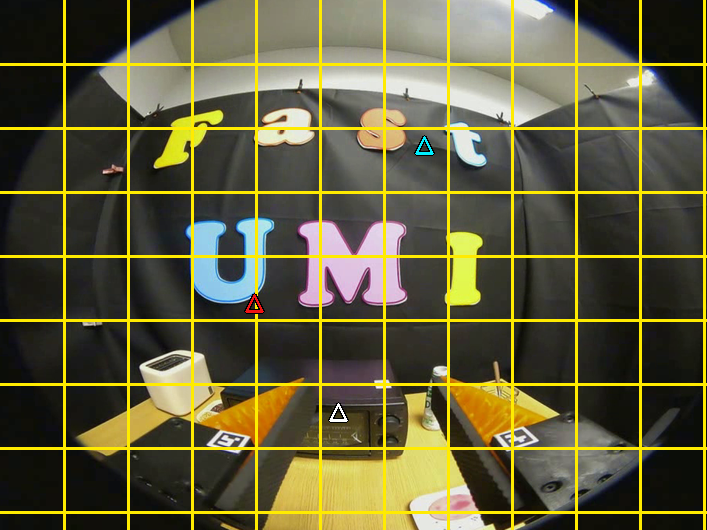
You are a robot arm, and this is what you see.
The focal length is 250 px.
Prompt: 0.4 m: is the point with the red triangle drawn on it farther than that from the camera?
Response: Yes.

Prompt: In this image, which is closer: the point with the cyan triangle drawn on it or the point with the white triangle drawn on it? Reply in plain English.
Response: Depth-wise, of the point with the cyan triangle drawn on it and the point with the white triangle drawn on it, the nearer is the point with the white triangle drawn on it.

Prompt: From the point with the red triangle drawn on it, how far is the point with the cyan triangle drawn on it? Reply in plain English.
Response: distance from the point with the red triangle drawn on it to the point with the cyan triangle drawn on it is roughly 0.924 m

